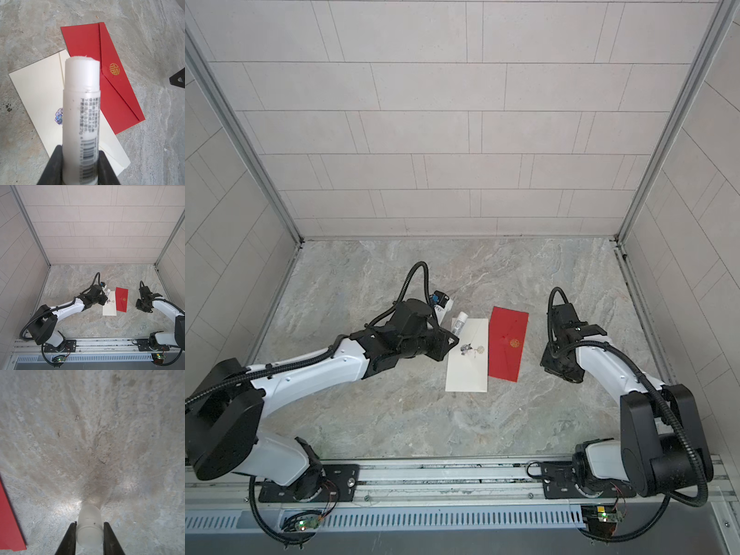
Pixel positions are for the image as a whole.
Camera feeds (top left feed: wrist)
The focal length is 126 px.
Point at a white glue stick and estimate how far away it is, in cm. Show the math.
Pixel: (81, 116)
Endpoints: (62, 120), (99, 121)
Apparent span = √((99 − 62)² + (121 − 120)²) = 37 px
True span ≈ 2.3 cm
Distance = focal length × true span / apparent span = 126 × 2.3 / 37 = 7.8 cm
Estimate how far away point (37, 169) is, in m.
0.180
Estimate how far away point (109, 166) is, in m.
0.074
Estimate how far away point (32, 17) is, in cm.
25.2
